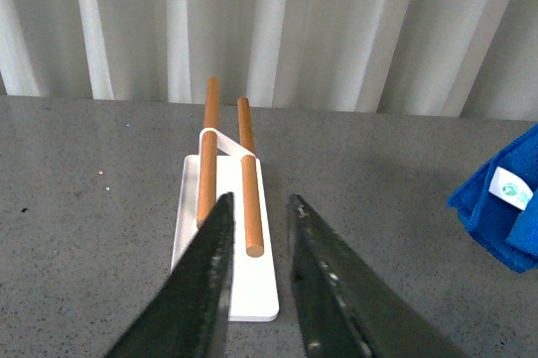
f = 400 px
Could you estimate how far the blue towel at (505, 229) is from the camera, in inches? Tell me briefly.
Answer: Maybe 13.0 inches.
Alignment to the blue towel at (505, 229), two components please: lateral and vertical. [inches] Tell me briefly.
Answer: Go 9.2 inches to the right and 6.8 inches down.
